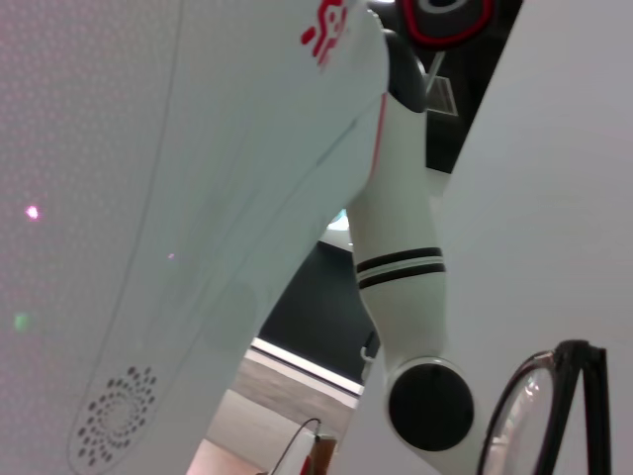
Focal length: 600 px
camera distance the spot at pixel column 194, row 299 minus the spot at pixel column 19, row 258: 7.8 cm
d(the spot at pixel column 604, row 31, the spot at pixel column 194, row 299): 73.8 cm
the spot at pixel column 107, row 131 z distance from camera: 17.4 cm
viewer distance to the spot at pixel column 230, row 64: 20.3 cm
camera-nearest of the spot at pixel column 349, row 384 and the spot at pixel column 604, row 31: The spot at pixel column 604, row 31
straight-line distance the spot at pixel column 230, row 64 to the spot at pixel column 19, row 258: 9.1 cm
the spot at pixel column 605, row 72 depth: 76.8 cm
